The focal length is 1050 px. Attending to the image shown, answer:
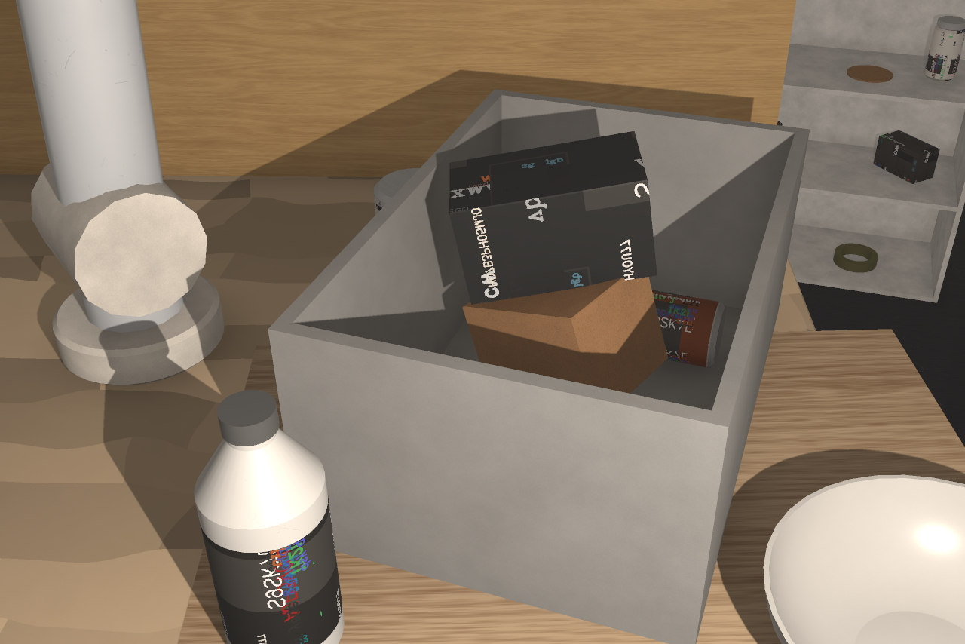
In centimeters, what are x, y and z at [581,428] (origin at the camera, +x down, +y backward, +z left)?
(5.6, -55.3, -5.2)

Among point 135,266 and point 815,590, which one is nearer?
point 815,590

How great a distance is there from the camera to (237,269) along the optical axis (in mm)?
980

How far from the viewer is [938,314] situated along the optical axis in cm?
246.1

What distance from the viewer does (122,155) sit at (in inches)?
29.92

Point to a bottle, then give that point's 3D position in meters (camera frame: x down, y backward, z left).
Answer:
(268, 530), at (0.107, -0.539, 0.110)

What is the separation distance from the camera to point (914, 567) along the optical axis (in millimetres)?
646

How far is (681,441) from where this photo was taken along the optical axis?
53.4 centimetres

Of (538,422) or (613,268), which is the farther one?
(613,268)

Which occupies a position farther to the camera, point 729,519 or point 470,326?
point 470,326

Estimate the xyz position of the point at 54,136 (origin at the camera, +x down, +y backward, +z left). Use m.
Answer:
(-0.133, -0.751, 0.306)

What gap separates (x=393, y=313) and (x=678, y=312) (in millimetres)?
227

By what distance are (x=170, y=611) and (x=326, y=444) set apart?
144 millimetres

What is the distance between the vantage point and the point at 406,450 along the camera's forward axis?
1.997ft

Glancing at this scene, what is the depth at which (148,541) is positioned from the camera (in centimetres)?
69.4

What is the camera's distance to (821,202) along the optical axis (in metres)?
2.753

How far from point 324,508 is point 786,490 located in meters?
0.335

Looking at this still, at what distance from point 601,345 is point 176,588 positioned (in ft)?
1.042
